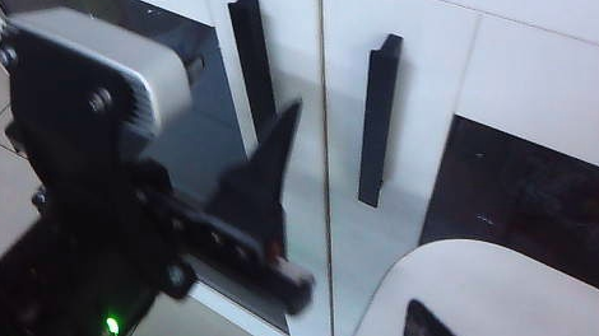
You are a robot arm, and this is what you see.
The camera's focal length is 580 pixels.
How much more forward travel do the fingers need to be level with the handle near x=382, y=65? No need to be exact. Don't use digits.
one hundred sixty-six millimetres
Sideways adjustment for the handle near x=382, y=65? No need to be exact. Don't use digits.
right seventy-five millimetres
